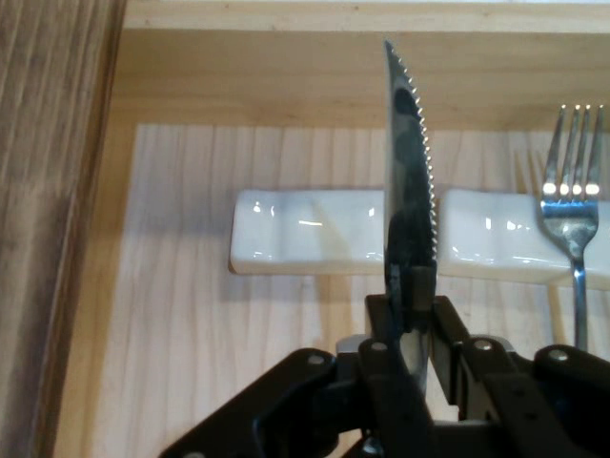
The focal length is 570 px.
Input: Point to a fork, then give the depth in inches.
Output: 573,204, 11.6 in
Input: Find a steel table knife and give the pixel.
Output: 408,180
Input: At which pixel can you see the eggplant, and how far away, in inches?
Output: I don't see the eggplant anywhere in the frame.
Input: depth check: pixel 179,124 beyond pixel 280,385? Return a boolean.
Output: true
